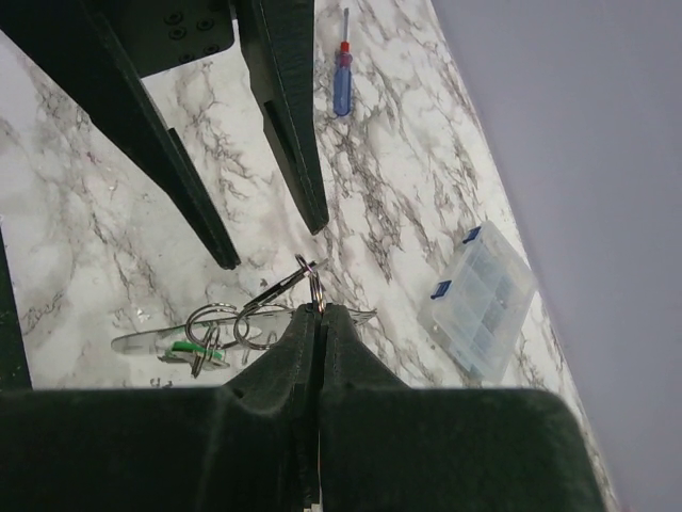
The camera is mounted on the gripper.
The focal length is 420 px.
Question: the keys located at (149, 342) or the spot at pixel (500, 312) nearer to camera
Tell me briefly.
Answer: Going with the keys located at (149, 342).

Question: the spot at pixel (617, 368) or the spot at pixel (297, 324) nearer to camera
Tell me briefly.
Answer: Going with the spot at pixel (297, 324).

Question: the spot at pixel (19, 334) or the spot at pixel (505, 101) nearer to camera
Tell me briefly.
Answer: Going with the spot at pixel (19, 334).

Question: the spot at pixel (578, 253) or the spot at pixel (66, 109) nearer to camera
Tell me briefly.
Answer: Going with the spot at pixel (66, 109).

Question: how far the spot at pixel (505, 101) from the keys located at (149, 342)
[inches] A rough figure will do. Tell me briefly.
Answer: About 27 inches apart.

